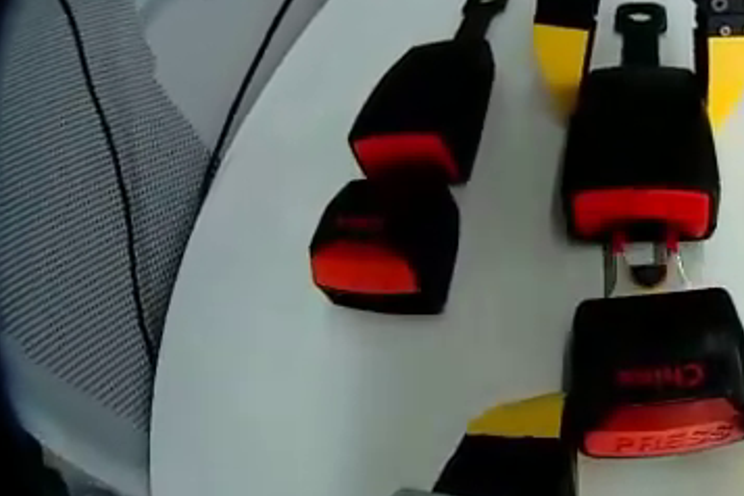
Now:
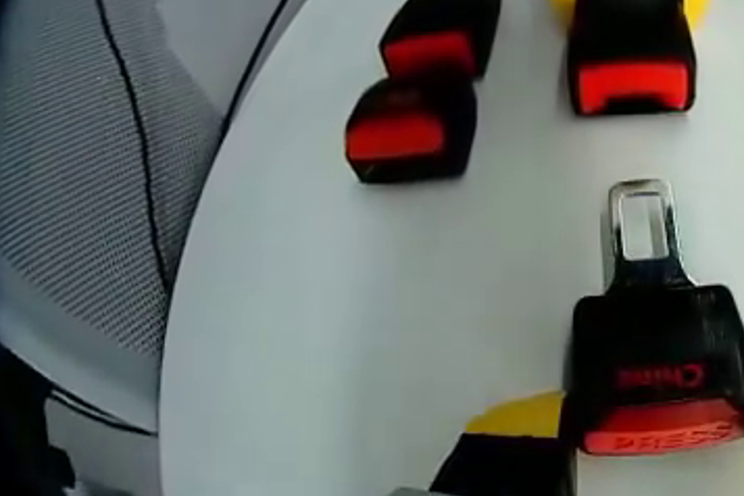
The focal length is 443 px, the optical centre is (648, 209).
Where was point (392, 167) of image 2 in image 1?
[362, 299]
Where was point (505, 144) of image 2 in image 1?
[490, 274]
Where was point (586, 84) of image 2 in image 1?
[583, 209]
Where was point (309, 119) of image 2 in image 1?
[283, 204]
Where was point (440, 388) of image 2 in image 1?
out of view
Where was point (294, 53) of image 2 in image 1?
[275, 112]
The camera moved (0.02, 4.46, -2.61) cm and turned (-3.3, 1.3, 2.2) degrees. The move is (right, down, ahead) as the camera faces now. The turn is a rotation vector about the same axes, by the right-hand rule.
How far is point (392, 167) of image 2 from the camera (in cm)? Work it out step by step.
Match in image 1: (362, 299)
Lens distortion: too large to triangulate
Estimated depth ≈ 15.4 cm
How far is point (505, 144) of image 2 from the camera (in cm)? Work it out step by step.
Match in image 1: (490, 274)
Lens distortion: too large to triangulate
Estimated depth ≈ 17.9 cm
